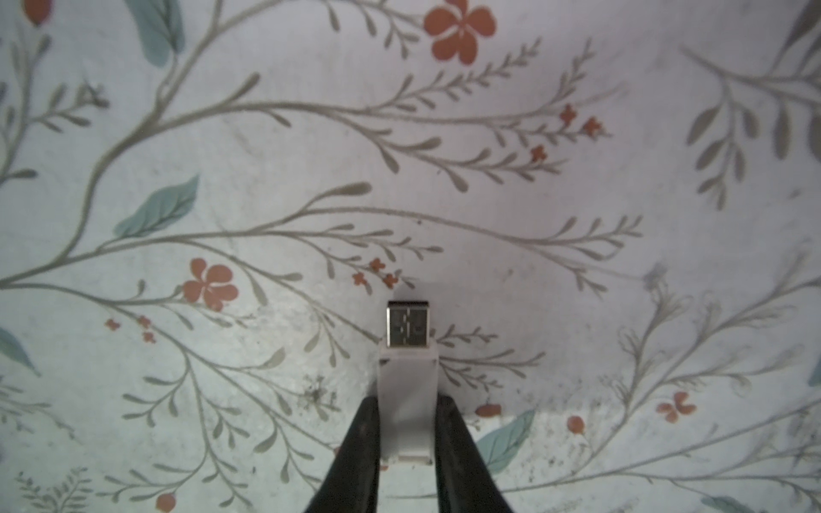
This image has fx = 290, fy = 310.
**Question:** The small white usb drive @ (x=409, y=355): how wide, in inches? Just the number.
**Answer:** 0.7

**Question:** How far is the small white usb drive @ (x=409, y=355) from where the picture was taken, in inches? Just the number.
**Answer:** 3.3

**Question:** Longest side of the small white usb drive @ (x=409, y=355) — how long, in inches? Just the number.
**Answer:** 2.0

